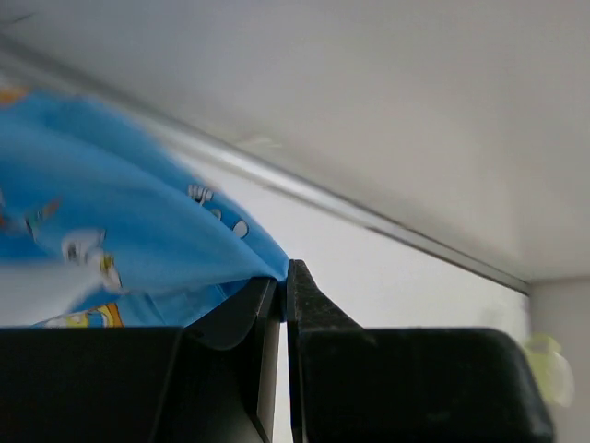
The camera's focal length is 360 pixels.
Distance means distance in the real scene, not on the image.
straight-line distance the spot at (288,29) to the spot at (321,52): 32 millimetres
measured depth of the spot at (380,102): 333 millimetres
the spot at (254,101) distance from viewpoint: 355 millimetres
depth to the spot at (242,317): 85 millimetres
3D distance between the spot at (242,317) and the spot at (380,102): 297 millimetres
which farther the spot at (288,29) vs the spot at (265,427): the spot at (288,29)
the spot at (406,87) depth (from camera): 309 millimetres
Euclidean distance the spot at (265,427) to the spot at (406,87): 295 millimetres
